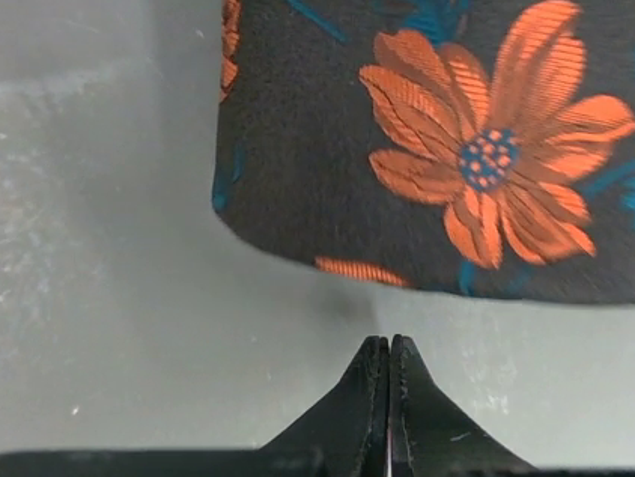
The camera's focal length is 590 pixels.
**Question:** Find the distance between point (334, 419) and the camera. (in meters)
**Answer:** 0.091 m.

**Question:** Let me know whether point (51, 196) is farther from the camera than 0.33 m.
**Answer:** Nope.

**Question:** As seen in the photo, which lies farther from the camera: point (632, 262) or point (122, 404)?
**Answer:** Point (122, 404).

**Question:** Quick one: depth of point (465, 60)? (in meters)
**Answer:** 0.080 m.

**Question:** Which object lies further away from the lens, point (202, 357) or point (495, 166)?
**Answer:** Point (202, 357).

